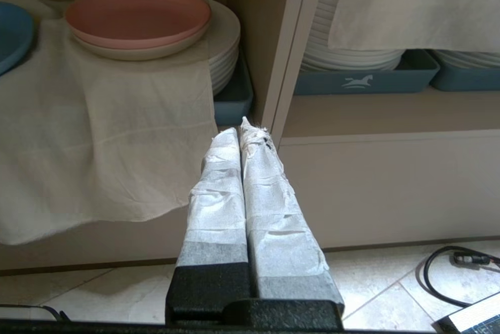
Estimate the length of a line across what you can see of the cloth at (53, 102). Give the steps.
True span ~ 29.5 cm
Edges: (53, 19), (53, 232)
Span in the image = 232 - 19 = 213 px
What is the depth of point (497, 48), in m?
0.446
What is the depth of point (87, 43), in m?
0.378
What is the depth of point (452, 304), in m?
0.670
